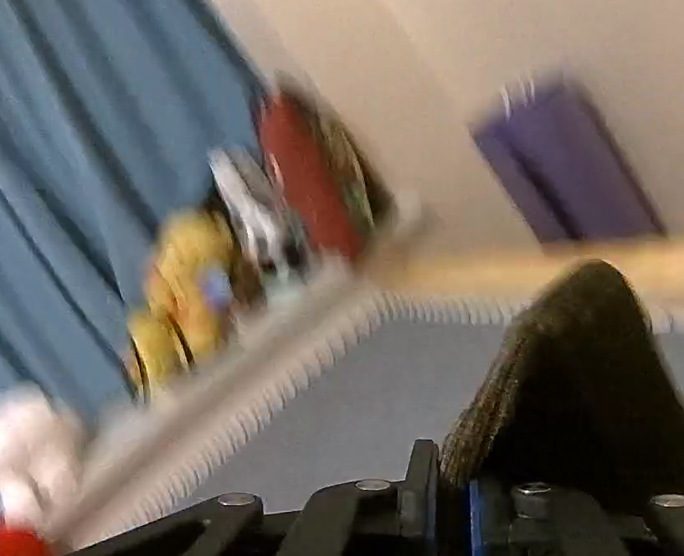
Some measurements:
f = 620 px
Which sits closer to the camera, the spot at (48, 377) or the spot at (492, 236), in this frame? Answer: the spot at (492, 236)
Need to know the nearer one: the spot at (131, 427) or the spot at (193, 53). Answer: the spot at (131, 427)
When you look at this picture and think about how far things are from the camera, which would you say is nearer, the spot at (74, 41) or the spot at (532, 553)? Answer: the spot at (532, 553)
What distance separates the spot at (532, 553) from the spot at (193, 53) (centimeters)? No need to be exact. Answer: about 206 cm
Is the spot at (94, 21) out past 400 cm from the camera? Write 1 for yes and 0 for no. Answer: 0
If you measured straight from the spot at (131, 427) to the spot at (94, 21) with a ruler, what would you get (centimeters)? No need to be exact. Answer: about 136 cm
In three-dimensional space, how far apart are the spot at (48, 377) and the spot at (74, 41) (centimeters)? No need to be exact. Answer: about 107 cm
